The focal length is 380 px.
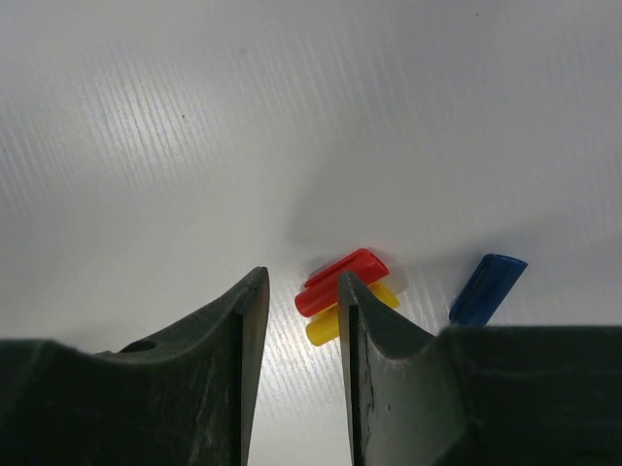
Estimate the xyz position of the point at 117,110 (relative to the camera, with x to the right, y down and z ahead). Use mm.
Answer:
(-89, -53, 168)

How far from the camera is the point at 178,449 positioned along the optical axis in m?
0.067

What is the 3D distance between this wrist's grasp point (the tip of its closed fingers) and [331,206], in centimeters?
3.0

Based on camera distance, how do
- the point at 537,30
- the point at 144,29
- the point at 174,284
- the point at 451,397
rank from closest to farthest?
the point at 451,397 → the point at 537,30 → the point at 144,29 → the point at 174,284

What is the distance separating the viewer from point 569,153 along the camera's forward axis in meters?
0.140

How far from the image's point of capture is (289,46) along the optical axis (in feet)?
0.488

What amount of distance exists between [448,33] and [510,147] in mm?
48

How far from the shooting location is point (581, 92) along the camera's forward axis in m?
0.135

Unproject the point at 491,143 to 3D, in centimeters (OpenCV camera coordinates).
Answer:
(6.5, -3.3, 14.4)

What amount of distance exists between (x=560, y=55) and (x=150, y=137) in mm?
165

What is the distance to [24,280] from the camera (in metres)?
0.198

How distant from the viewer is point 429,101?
144 millimetres

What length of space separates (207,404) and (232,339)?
0.076ft

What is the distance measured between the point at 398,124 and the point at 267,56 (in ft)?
0.192

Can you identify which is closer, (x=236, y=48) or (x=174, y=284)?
(x=236, y=48)

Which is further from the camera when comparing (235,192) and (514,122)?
(235,192)

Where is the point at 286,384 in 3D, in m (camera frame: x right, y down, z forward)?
(-0.016, 0.075, 0.184)

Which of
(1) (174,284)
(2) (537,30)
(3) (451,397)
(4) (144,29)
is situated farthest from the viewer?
(1) (174,284)

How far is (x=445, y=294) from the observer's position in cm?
16.0

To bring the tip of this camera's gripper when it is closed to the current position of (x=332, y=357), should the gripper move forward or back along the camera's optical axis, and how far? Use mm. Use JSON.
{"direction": "forward", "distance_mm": 27}

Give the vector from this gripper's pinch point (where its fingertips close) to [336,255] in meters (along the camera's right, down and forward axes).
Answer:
(0.011, -0.006, 0.015)

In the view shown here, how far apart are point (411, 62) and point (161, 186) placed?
0.118 meters

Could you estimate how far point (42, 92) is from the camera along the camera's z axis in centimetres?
17.2

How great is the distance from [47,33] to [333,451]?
235mm

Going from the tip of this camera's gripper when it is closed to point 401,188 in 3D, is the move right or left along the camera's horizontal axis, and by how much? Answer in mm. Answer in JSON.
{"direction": "right", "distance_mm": 37}

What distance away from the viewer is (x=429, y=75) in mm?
142
